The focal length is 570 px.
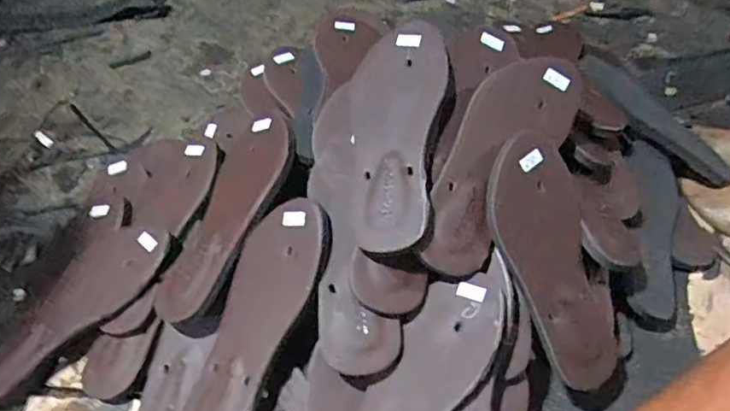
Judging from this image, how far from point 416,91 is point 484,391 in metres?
0.284

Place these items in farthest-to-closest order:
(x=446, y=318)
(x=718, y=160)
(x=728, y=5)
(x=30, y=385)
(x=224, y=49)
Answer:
1. (x=728, y=5)
2. (x=224, y=49)
3. (x=718, y=160)
4. (x=30, y=385)
5. (x=446, y=318)

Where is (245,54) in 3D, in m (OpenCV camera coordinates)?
(-0.192, -0.243, 0.933)

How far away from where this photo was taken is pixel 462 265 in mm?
506

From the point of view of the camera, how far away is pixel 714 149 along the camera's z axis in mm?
757

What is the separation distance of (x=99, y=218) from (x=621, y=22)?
88.5 centimetres

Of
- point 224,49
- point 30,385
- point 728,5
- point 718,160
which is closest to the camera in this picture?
point 30,385

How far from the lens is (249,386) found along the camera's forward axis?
511 mm

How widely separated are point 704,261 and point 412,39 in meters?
0.438

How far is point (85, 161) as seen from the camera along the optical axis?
82.6cm

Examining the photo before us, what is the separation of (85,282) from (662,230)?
0.669 meters

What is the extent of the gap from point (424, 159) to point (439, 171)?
0.027 m

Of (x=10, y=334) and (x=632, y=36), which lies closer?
(x=10, y=334)

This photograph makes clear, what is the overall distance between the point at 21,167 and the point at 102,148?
106mm

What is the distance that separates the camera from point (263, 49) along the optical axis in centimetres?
92.1

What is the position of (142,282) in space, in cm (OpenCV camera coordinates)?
(-23.3, 8.1, 61.2)

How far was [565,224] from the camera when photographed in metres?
0.539

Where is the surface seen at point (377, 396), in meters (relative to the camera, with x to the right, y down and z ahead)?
(0.012, 0.169, 0.509)

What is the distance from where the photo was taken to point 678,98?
87.5cm

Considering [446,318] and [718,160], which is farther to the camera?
[718,160]

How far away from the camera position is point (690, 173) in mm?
731

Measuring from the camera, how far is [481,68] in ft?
1.918

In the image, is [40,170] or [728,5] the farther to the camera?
[728,5]
